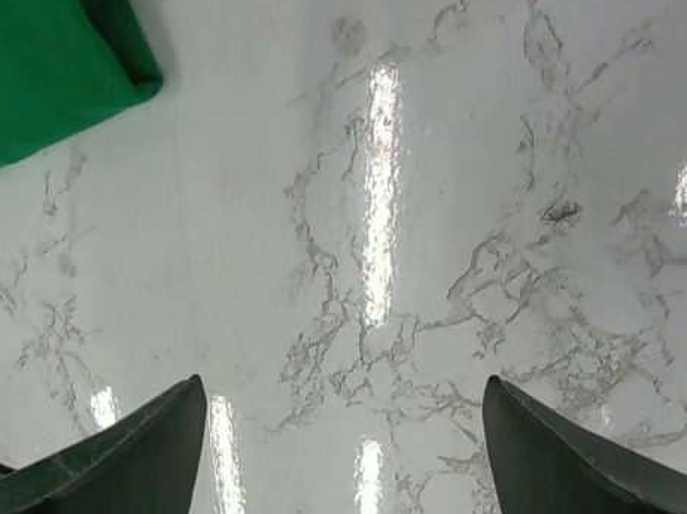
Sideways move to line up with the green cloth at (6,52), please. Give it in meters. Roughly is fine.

Laterally, the green cloth at (6,52) lies away from the gripper tips by 0.13 metres left.

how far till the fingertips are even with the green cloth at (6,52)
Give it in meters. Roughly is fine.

The forward distance from the fingertips along the gripper's axis to the green cloth at (6,52) is 0.15 metres.

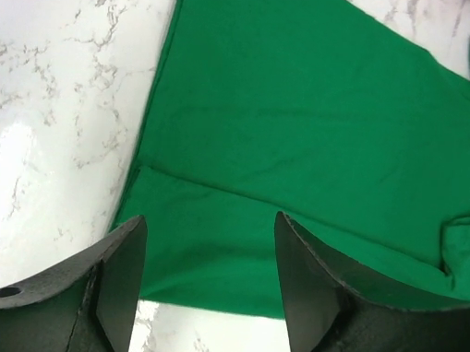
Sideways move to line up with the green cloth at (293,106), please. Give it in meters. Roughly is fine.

Laterally, the green cloth at (293,106) lies away from the gripper tips by 0.08 metres right.

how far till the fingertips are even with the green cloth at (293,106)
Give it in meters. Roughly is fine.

The forward distance from the fingertips along the gripper's axis to the green cloth at (293,106) is 0.19 metres.

